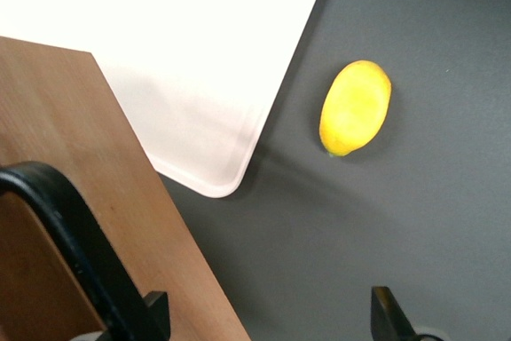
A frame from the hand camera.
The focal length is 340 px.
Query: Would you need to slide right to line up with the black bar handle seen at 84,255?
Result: no
